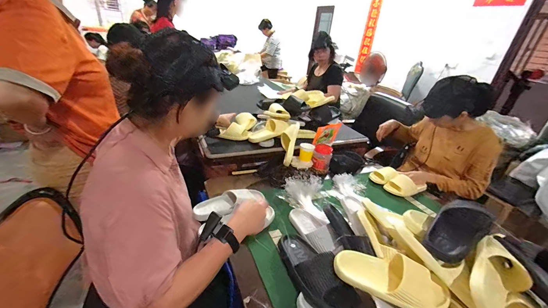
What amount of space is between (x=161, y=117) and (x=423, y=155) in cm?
117.5

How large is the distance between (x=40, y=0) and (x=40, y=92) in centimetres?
21.1

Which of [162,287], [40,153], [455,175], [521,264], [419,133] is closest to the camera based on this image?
[162,287]

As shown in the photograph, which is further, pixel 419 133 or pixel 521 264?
pixel 419 133

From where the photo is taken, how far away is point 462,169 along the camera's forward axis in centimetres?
104.8

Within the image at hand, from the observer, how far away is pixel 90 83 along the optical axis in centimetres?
69.4

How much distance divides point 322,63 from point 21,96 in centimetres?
170.3

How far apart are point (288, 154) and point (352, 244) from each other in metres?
0.482

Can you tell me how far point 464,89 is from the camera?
96.7 centimetres

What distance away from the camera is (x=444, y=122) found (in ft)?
3.450

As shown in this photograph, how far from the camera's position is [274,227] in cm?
79.1

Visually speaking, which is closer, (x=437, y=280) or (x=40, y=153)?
(x=437, y=280)

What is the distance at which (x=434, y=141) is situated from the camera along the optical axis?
3.669 feet

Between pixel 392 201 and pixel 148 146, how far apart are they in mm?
966

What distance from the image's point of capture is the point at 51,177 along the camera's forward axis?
2.366 feet

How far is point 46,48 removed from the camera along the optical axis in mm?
543

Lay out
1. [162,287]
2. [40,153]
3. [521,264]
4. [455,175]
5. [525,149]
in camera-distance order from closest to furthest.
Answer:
[162,287] → [521,264] → [40,153] → [455,175] → [525,149]

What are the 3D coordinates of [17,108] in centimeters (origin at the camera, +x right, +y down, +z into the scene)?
(-52.4, -9.2, 48.2)

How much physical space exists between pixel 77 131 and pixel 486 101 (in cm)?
148.5

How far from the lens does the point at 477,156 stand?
39.79 inches

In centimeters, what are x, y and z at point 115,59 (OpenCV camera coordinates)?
(-31.8, -19.0, 47.5)

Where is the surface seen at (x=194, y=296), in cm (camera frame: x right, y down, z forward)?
(-16.6, 30.0, 49.6)

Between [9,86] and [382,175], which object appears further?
[382,175]
